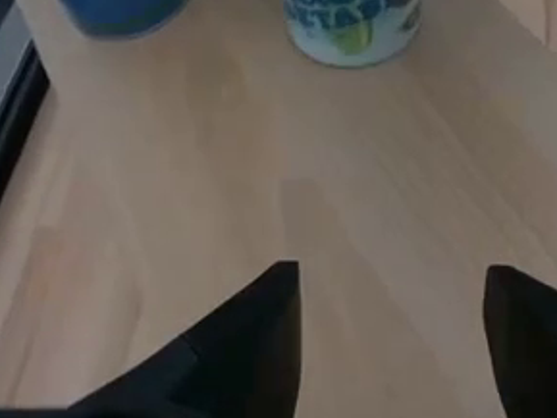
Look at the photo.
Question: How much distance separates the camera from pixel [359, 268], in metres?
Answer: 0.228

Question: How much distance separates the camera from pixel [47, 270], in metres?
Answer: 0.437

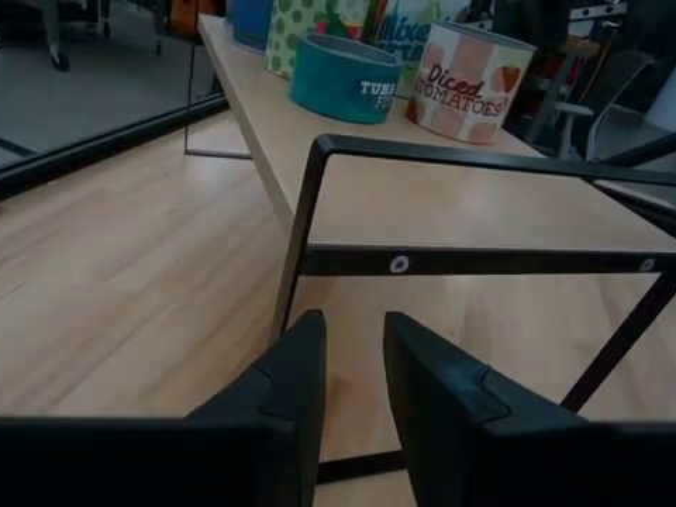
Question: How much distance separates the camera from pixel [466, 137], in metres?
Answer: 0.280

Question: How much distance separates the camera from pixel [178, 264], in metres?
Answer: 0.347

